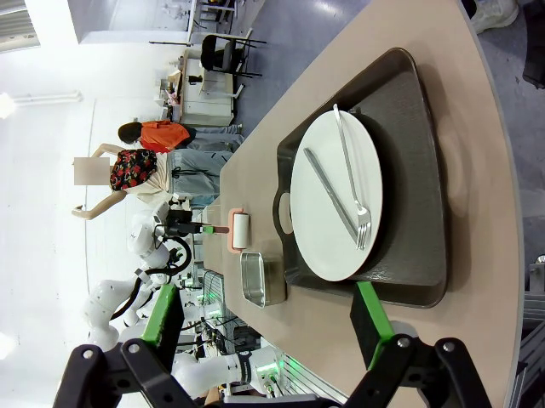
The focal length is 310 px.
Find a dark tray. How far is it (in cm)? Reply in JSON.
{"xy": [413, 127], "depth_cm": 32.2}
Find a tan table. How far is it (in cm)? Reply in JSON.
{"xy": [485, 297], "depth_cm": 23.5}
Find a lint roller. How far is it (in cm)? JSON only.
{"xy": [239, 232], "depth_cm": 89.8}
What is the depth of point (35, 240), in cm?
376.0
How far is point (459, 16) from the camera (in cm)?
23.9
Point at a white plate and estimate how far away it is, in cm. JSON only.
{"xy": [328, 213], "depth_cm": 48.5}
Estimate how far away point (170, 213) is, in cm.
98.1
